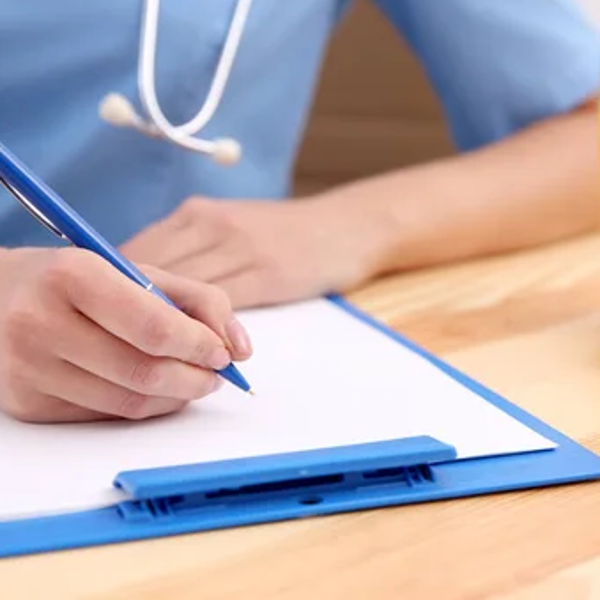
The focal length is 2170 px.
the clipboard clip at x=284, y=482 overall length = 10.9 cm
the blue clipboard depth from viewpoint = 68.9 cm
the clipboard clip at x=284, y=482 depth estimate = 69.9 cm
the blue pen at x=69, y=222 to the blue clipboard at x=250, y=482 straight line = 12.5 cm
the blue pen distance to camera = 75.5 cm
